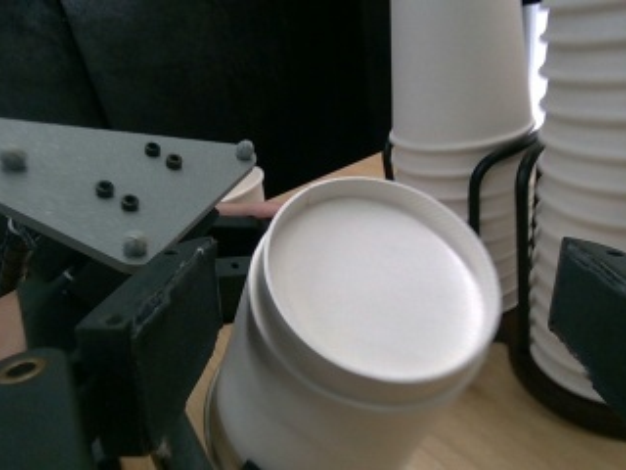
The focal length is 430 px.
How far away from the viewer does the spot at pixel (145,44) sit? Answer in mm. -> The depth is 1095 mm.
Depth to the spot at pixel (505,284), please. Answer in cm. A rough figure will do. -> Roughly 26 cm from the viewpoint.
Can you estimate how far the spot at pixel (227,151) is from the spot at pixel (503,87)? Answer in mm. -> It's about 157 mm.
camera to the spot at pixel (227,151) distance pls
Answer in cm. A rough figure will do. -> Its depth is about 14 cm.
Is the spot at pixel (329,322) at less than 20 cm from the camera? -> Yes
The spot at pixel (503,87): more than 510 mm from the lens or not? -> No
